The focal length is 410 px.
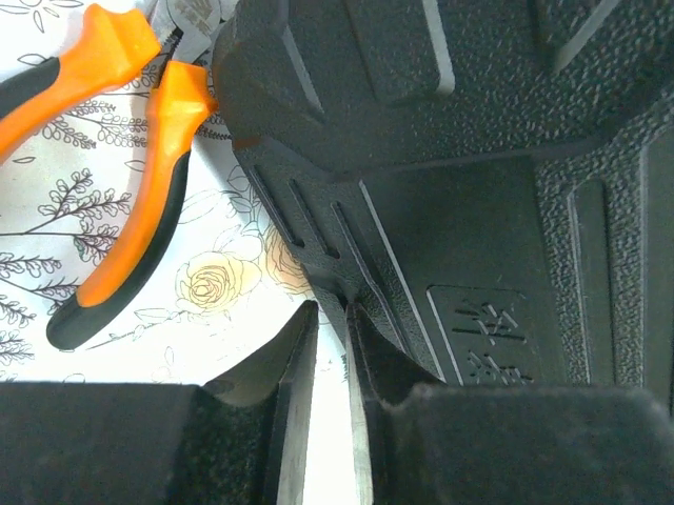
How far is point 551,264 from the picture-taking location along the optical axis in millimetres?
93

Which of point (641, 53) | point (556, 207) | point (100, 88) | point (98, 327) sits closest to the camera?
point (641, 53)

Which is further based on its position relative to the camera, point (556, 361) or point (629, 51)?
point (556, 361)

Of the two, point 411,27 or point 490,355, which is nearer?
point 411,27

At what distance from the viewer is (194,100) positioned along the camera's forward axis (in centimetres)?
11.9

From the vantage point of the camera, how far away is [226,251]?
0.157m

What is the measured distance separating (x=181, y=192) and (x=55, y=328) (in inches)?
2.23

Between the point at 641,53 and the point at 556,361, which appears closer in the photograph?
the point at 641,53

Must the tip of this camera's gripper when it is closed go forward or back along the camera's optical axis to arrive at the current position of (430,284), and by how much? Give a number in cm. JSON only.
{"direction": "back", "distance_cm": 3.2}

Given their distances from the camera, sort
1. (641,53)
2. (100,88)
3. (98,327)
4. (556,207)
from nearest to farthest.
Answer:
(641,53) → (556,207) → (100,88) → (98,327)

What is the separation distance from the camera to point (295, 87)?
0.311 ft

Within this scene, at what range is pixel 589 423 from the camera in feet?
0.106

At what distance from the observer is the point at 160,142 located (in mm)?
118

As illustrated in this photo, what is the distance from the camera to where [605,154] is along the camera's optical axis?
73 mm

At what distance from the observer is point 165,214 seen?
124 millimetres

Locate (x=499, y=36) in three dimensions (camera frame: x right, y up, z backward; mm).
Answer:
(27, 38, -69)

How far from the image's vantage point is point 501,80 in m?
0.073

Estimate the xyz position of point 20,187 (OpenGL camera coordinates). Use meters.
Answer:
(-0.091, 0.020, -0.115)

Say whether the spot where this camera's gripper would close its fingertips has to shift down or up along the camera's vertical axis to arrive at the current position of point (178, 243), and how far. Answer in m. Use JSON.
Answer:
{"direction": "up", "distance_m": 0.024}

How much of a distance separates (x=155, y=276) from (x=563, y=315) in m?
0.128

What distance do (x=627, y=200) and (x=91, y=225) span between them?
0.465 ft

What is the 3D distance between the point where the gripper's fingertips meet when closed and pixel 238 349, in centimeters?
4.8

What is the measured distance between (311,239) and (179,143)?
0.048m

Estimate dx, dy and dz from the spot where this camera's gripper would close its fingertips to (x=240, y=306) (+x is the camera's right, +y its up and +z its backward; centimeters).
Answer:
(-3.6, -0.1, -1.7)

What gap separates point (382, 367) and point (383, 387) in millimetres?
12

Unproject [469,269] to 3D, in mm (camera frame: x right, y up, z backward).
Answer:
(34, -3, -106)

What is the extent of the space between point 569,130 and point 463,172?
0.021 meters
